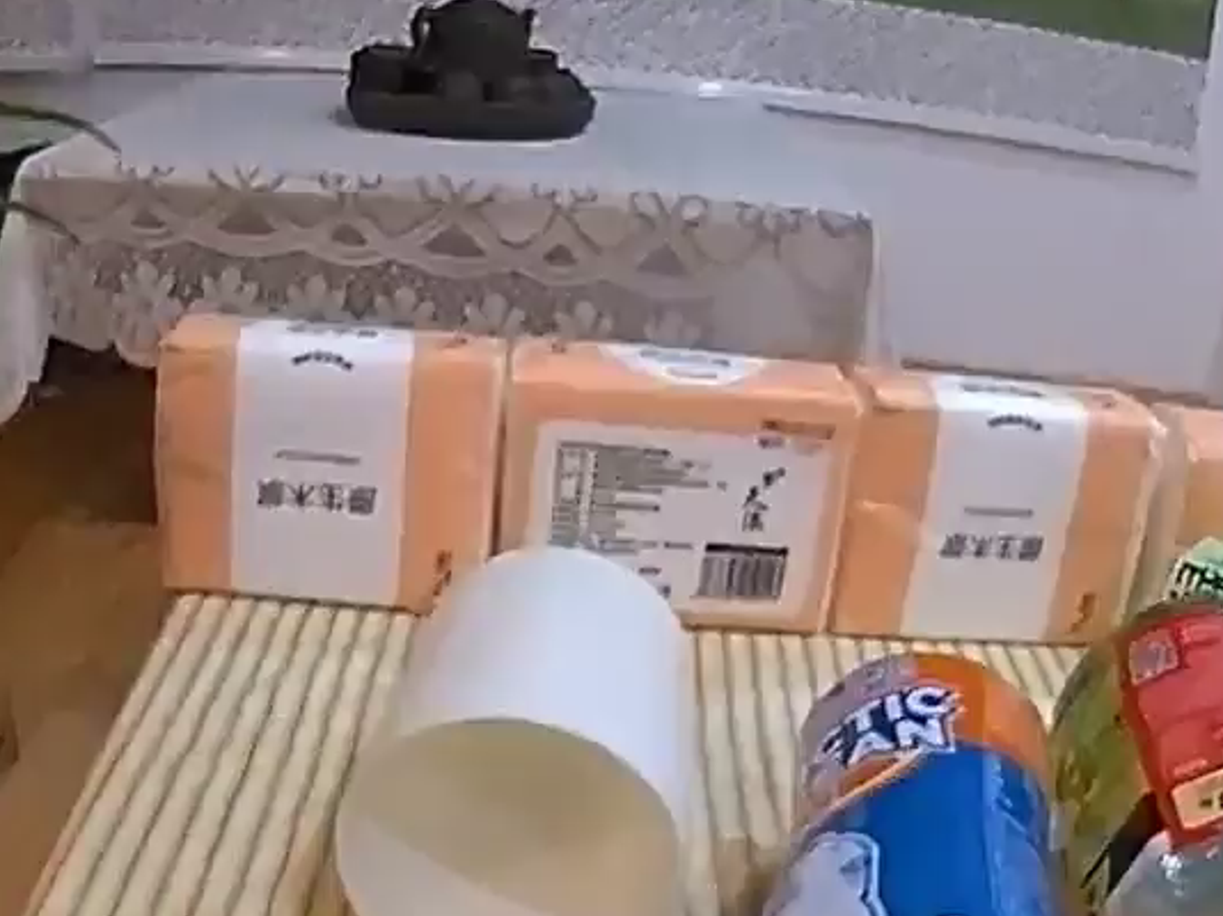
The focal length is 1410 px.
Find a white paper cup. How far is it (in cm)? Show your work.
Location: (518, 798)
Endpoints: (363, 753), (690, 792)
Span in pixels = √((690 - 363)² + (792 - 753)²) = 329 px
Physical span ≈ 6.8 cm
Depth = focal length · physical span / span in pixels = 1410 · 6.8 / 329 = 29.1 cm
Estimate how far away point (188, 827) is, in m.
0.357
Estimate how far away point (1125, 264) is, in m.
1.799
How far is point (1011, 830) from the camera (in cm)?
27.8
